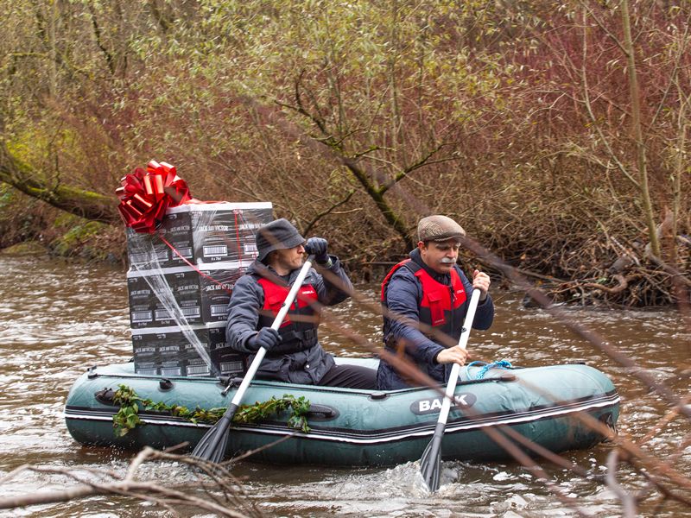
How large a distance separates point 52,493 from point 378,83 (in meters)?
18.6

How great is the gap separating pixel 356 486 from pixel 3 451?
2927 mm

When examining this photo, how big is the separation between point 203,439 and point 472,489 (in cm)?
165

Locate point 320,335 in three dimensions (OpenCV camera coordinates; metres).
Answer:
(-0.26, 0.81, 18.21)

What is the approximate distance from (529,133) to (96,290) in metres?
8.40

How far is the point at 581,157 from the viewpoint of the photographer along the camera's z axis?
19.2 m

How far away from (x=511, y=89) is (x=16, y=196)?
1890cm

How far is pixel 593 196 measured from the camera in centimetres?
1966

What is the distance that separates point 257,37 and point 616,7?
14.9 feet

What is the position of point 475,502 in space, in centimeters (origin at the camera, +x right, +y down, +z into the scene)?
(66, 124, 871)

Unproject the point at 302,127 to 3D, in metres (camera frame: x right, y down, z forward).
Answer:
(-0.49, -1.50, 19.51)

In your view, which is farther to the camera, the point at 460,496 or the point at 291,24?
the point at 291,24

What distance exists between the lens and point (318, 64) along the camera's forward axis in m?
19.2

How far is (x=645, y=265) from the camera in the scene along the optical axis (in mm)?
18359

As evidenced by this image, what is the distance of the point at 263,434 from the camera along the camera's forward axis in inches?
395

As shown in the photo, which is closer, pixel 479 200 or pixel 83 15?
pixel 479 200

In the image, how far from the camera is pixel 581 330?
7.84 feet

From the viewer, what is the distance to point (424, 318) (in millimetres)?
9929

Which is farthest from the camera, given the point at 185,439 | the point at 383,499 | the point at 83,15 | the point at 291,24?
the point at 83,15

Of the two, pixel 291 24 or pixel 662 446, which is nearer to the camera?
pixel 662 446

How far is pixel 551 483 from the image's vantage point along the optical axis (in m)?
2.73

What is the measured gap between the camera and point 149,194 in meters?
10.3

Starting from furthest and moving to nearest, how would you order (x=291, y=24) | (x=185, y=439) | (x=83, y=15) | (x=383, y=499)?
(x=83, y=15), (x=291, y=24), (x=185, y=439), (x=383, y=499)
